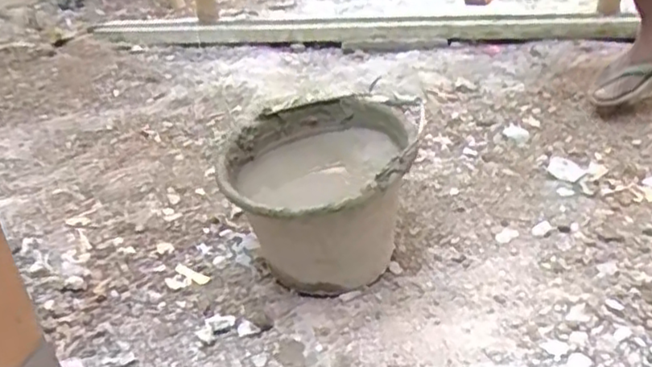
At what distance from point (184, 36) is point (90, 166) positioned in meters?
0.80

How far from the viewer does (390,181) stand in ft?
2.91

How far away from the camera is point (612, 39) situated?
1.75 m

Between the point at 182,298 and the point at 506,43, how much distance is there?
1.27 metres

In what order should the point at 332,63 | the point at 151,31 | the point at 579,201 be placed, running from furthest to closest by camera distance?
the point at 151,31 → the point at 332,63 → the point at 579,201

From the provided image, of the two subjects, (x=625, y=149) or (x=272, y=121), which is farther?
(x=625, y=149)

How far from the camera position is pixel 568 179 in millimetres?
1206

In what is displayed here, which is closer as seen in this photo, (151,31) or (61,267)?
(61,267)

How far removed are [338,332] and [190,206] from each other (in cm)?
47.2

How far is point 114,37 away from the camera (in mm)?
2177

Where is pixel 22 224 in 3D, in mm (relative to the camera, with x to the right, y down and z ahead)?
(-582, 80, 1238)

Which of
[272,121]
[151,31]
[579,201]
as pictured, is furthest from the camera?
[151,31]

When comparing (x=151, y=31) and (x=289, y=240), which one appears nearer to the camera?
(x=289, y=240)

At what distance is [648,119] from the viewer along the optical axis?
1.40 m

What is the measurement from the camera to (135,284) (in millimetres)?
1031

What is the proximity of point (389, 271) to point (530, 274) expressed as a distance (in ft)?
0.71

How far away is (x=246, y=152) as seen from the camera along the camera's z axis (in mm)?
1011

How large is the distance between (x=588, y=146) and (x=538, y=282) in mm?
457

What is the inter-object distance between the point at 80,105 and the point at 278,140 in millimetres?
953

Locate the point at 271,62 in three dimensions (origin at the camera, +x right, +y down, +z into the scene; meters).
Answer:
(-0.162, -0.361, 1.922)

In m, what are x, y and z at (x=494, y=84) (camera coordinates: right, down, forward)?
(0.434, -0.254, 1.661)

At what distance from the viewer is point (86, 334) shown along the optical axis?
0.93m

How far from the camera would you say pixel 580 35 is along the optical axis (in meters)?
1.78
